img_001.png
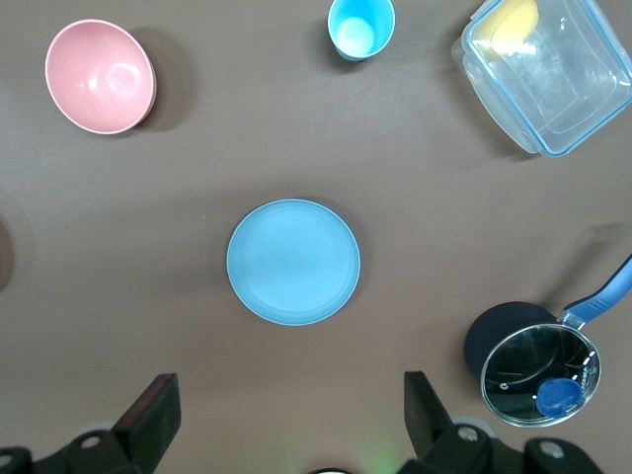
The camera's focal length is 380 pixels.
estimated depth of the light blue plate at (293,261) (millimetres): 592
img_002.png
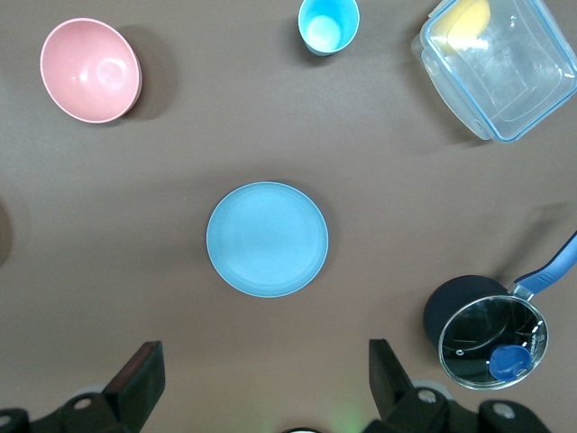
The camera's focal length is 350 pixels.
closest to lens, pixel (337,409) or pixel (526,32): pixel (526,32)
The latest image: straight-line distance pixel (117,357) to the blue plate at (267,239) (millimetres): 374
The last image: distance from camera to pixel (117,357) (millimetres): 657
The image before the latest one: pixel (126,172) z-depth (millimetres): 564
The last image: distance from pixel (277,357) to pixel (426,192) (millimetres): 401
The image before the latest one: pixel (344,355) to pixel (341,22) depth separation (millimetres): 136
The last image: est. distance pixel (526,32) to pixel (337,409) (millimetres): 696
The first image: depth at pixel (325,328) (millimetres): 623
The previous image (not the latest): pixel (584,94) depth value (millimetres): 479
